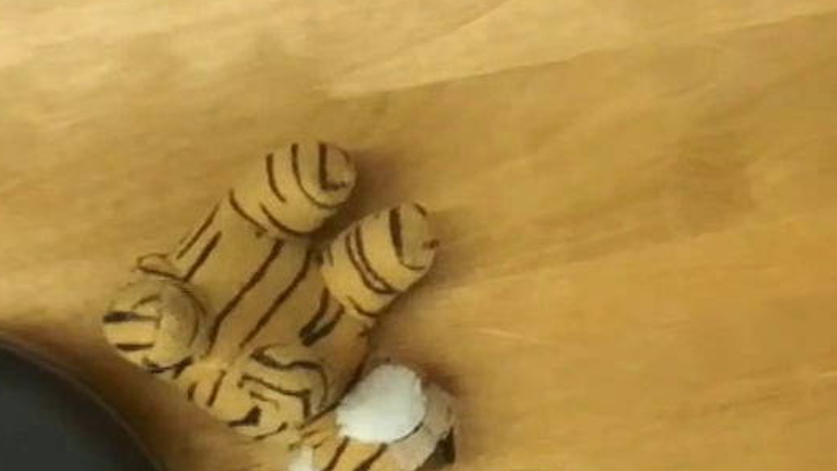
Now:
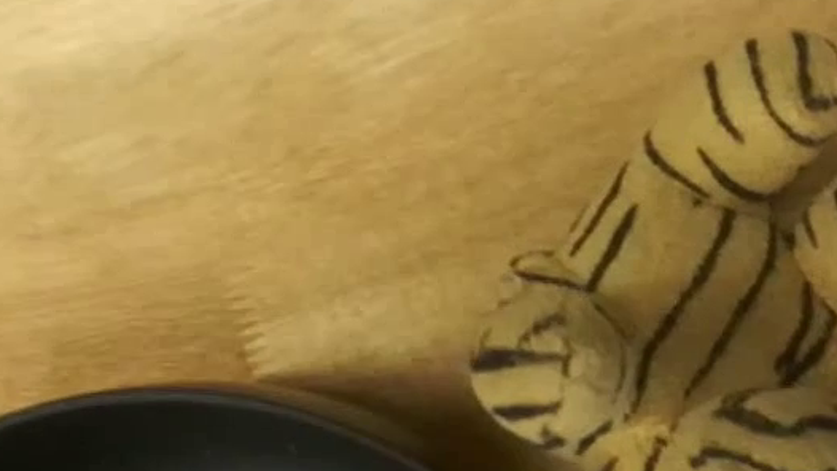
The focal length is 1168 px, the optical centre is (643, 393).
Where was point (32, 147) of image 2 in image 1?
out of view
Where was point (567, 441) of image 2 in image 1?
[163, 369]
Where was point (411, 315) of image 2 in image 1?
[72, 286]
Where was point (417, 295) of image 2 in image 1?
[78, 273]
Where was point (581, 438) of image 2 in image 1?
[171, 367]
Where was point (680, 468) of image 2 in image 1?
[233, 388]
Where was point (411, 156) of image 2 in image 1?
[78, 182]
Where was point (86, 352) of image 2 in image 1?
out of view
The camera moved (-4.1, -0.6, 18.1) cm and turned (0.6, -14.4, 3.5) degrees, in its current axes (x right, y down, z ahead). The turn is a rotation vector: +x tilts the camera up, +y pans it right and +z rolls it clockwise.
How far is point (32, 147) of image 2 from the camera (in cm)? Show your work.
Match in image 1: out of view, so can't triangulate
Estimated depth: about 26.7 cm
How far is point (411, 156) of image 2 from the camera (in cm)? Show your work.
Match in image 1: (78, 182)
Lens distortion: small
Without the rotation = (78, 182) rotated by (-0.6, 14.4, -3.5) degrees = (398, 235)
Shift in y = 235 - 156 = 79 px
Pixels from centre = 235 - 393 = -158 px
Depth = (focal length * move down - pixels from centre * move ahead) / shift = (1168 * (-0.6) - (-158) * 18.1) / 79 = (-700.8 - (-2859.8)) / 79 = 2159 / 79 = 27.3 cm
